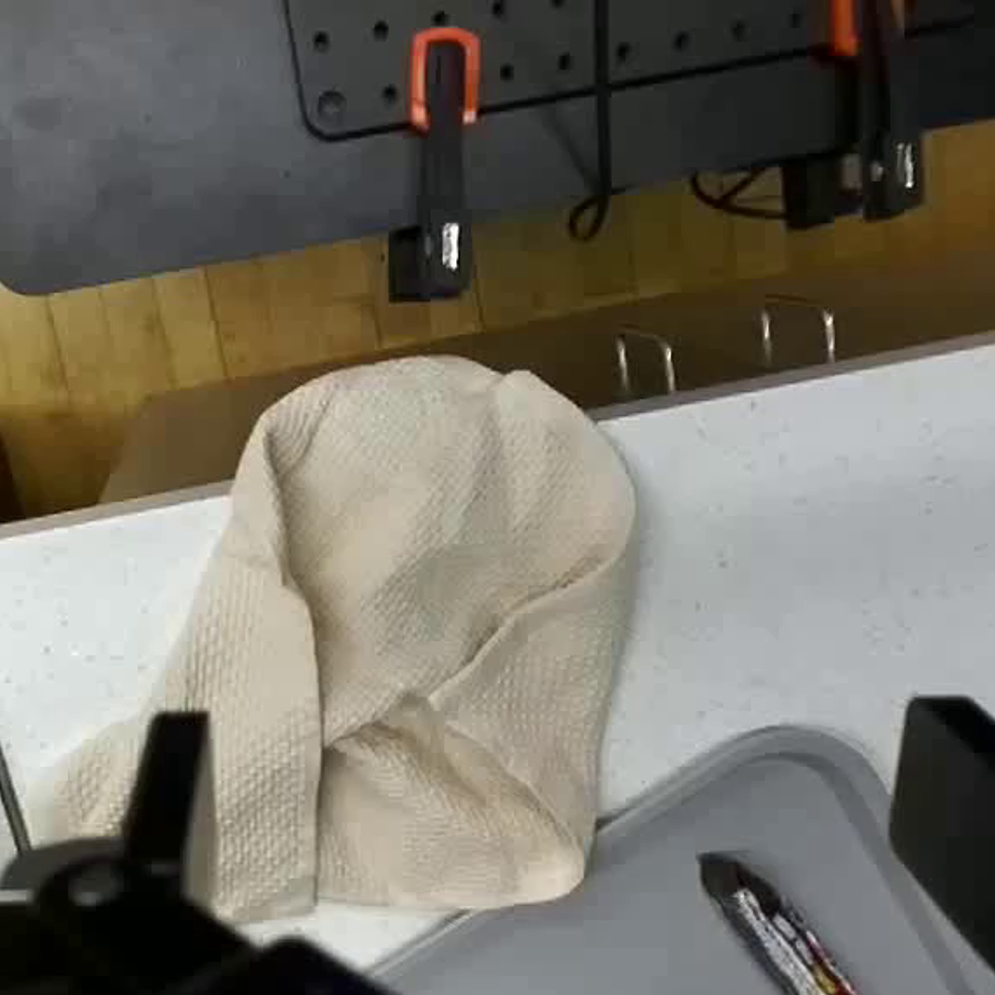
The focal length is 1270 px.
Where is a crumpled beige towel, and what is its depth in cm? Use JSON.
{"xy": [445, 645], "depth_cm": 58.6}
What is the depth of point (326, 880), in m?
0.631
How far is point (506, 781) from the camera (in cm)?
60.1
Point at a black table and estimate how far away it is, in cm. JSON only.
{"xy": [164, 157], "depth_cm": 55.1}
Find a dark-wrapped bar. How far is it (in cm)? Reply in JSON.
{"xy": [779, 936], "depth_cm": 65.4}
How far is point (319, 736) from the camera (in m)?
0.574
